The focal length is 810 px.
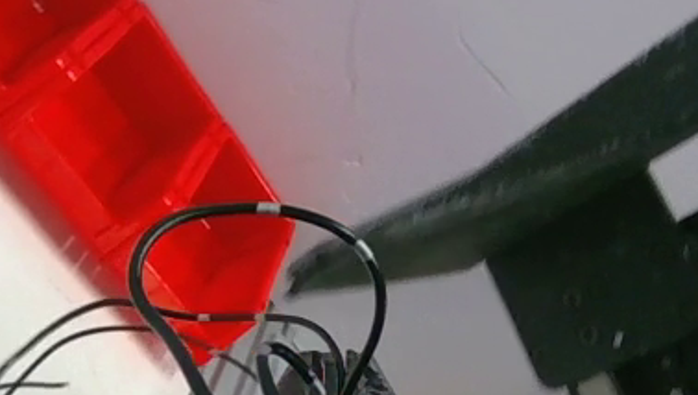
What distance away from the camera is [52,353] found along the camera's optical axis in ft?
1.791

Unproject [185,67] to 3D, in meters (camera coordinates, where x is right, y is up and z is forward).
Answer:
(-0.137, 0.108, 0.686)

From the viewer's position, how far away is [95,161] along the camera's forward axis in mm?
652

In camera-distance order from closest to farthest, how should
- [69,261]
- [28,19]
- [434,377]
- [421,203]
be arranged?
[421,203] → [69,261] → [28,19] → [434,377]

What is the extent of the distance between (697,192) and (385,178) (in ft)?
0.860

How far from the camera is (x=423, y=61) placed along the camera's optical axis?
65.4 cm

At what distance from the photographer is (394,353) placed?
2.767ft

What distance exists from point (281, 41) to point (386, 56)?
0.087 m

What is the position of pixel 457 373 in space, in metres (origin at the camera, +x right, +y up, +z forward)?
(0.115, -0.188, 0.844)

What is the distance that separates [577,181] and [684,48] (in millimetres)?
37

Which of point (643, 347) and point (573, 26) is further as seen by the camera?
point (573, 26)

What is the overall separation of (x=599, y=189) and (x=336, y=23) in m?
0.484

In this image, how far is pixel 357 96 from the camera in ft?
2.242

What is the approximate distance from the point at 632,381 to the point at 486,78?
1.549ft

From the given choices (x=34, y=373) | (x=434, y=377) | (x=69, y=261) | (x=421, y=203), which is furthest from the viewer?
(x=434, y=377)

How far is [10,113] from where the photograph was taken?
540mm

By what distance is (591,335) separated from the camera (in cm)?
20.2

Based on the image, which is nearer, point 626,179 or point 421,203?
point 421,203

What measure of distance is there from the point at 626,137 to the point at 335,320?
0.682 meters

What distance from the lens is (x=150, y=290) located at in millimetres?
607

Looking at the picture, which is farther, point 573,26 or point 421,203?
point 573,26

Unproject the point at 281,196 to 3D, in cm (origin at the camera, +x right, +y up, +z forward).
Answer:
(-6.2, 0.0, 75.1)

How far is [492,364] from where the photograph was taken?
0.828 m
